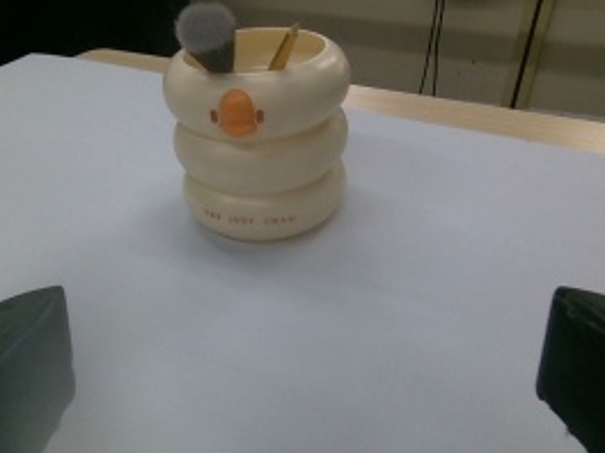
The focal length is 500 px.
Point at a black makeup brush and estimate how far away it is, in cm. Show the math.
Location: (205, 21)
Opposite edges: (177, 37), (232, 37)
Span in pixels = 232 - 177 = 55 px
Real span: about 2.5 cm
Depth = focal length * real span / span in pixels = 500 * 2.5 / 55 = 22.7 cm
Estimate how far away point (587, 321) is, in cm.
7.7
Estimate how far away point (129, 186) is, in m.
0.36
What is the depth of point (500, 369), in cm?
21.4
